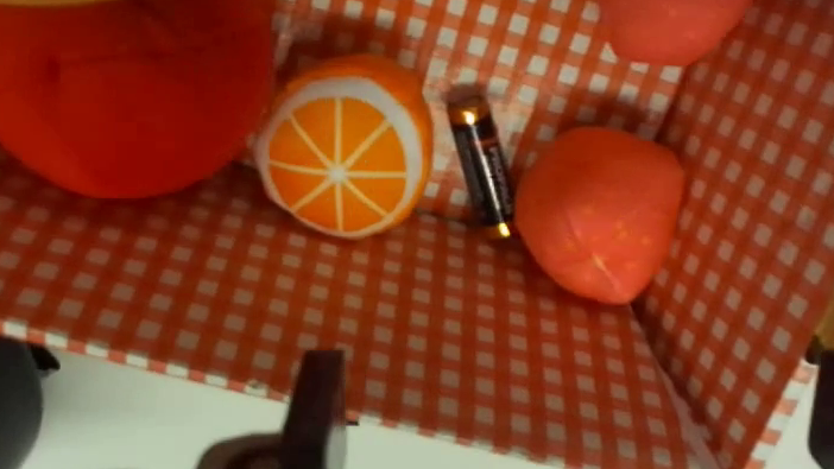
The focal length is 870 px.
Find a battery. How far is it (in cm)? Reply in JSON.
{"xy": [480, 163], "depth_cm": 29.2}
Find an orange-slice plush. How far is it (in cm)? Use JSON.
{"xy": [345, 147], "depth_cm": 26.0}
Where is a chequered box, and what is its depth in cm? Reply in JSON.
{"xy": [474, 348], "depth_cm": 26.6}
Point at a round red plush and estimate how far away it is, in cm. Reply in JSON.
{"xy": [118, 86], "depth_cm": 21.7}
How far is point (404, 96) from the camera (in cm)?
26.4
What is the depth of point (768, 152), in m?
0.252
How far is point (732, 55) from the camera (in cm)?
27.0
